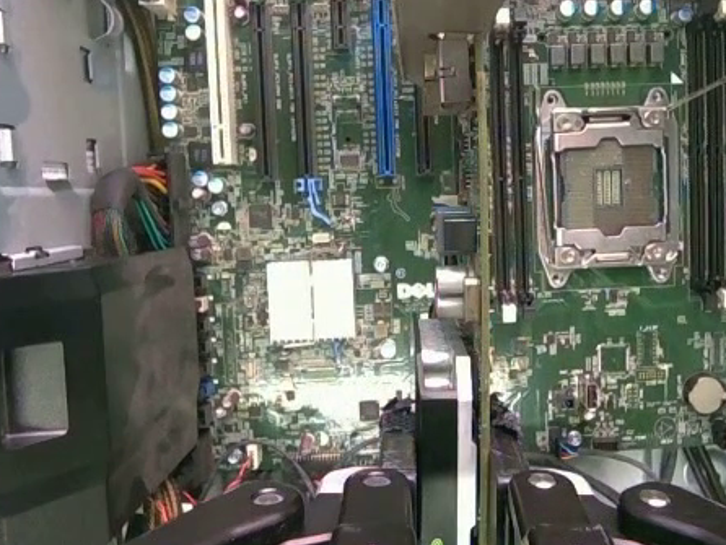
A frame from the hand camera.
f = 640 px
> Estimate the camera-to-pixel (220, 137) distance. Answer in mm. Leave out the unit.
323
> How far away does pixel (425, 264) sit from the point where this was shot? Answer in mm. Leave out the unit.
336
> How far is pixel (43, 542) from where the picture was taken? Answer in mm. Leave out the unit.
222
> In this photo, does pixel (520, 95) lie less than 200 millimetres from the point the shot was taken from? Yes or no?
no
